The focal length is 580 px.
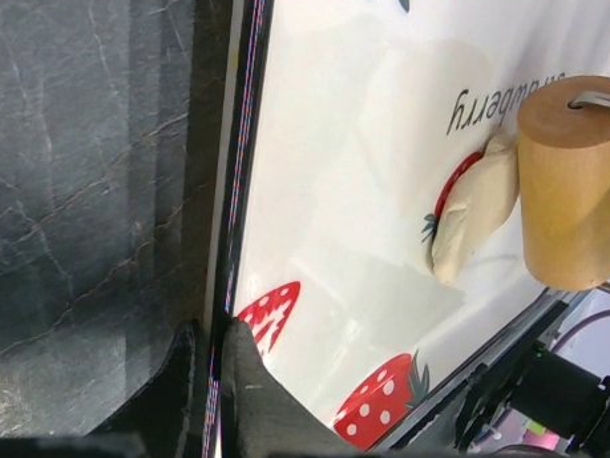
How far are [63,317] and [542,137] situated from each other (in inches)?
7.37

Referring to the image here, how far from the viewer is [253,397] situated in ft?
0.301

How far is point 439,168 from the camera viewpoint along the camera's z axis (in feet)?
0.747

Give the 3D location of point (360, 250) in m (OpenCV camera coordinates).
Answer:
(0.019, 0.008, 0.207)

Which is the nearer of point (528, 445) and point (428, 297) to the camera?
point (428, 297)

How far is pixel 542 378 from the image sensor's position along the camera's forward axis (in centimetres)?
52.3

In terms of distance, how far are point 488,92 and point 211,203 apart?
0.136m

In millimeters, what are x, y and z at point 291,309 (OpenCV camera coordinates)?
(-5, 26, 187)

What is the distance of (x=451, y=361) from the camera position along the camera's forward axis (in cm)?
37.4

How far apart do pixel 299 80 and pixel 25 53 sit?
68 millimetres

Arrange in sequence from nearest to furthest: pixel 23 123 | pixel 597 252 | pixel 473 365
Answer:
pixel 23 123 < pixel 597 252 < pixel 473 365

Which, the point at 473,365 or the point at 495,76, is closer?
the point at 495,76

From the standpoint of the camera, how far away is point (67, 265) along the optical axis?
11.3cm

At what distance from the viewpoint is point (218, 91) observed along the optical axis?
12.7 centimetres

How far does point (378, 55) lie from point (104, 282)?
0.312 feet

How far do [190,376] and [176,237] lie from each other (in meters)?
0.043

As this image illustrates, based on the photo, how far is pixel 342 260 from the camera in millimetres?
199

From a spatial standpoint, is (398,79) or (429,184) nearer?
(398,79)

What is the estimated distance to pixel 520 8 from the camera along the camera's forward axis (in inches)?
8.65

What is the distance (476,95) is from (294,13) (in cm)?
11.4

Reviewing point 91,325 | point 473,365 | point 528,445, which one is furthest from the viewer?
point 528,445

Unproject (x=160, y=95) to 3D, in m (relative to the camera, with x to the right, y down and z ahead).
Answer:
(-0.029, -0.027, 0.114)

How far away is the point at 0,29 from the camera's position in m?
0.085
